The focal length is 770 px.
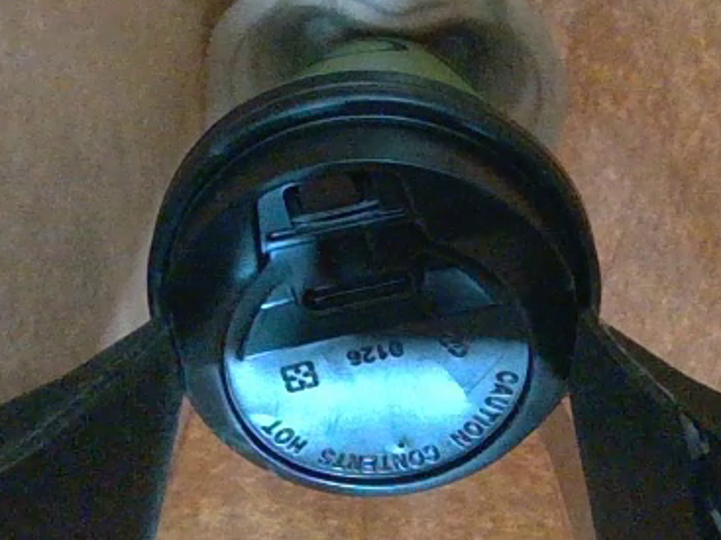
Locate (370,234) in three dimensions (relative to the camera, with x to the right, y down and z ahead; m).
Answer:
(0.002, -0.006, 0.130)

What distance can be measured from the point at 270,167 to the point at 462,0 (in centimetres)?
9.0

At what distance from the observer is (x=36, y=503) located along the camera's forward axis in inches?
3.37

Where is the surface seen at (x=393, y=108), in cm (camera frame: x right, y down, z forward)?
(0.6, -2.8, 13.2)

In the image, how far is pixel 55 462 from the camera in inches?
3.56

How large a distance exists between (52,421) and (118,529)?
0.025 meters

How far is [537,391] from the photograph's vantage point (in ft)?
0.456

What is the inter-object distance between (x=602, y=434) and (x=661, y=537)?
0.087ft

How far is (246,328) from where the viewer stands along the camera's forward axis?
0.442ft

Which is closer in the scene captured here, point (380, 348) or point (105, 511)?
point (105, 511)

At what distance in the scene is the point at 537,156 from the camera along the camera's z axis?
0.444 feet

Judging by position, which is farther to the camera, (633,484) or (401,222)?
(401,222)

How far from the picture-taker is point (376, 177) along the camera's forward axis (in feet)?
0.417

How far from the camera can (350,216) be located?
12.9 centimetres

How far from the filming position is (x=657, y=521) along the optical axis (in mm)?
99

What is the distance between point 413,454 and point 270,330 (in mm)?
36

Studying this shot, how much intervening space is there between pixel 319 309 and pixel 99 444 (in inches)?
1.73

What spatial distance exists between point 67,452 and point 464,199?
0.071m

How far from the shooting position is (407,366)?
13.8 cm

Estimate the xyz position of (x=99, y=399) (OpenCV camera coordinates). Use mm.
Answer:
(-35, 17, 104)
